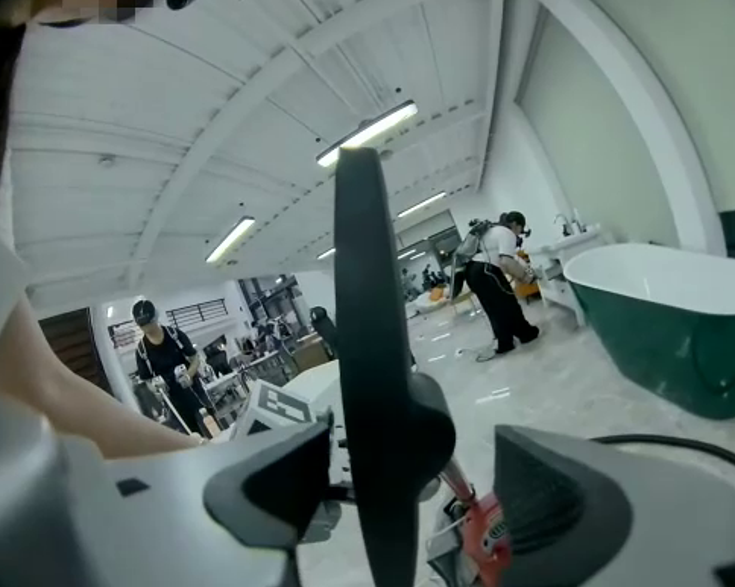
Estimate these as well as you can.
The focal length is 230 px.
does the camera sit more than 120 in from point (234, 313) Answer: yes
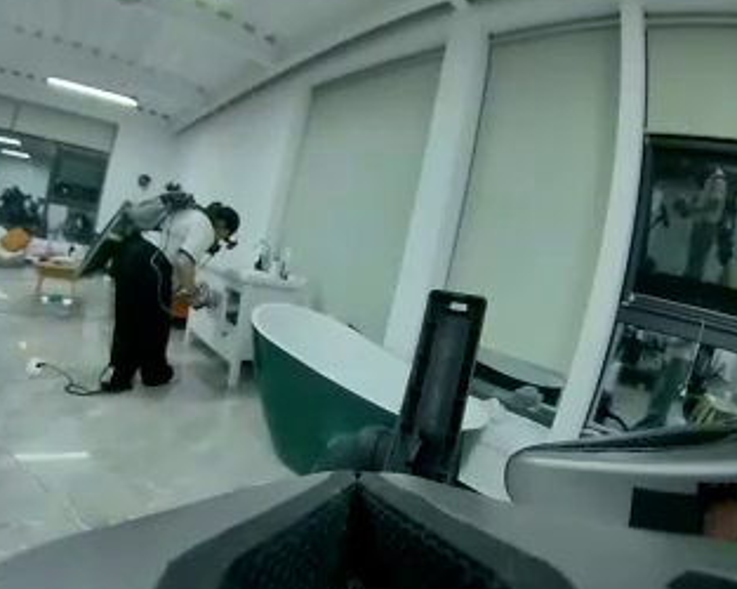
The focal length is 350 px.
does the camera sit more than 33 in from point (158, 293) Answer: yes
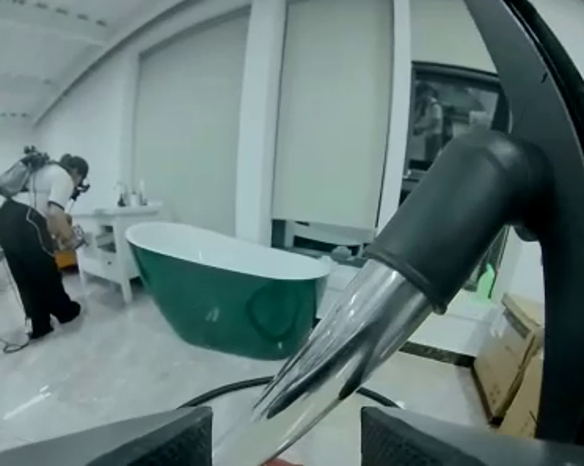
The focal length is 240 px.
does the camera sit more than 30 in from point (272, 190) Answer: yes
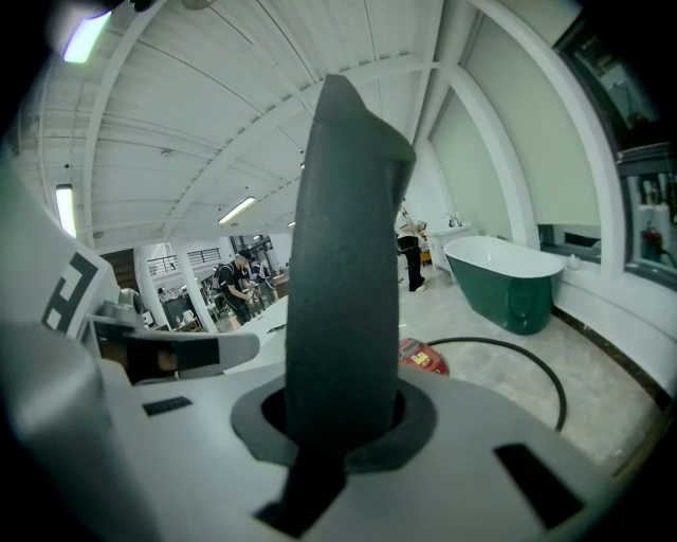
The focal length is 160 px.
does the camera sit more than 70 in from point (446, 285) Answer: yes
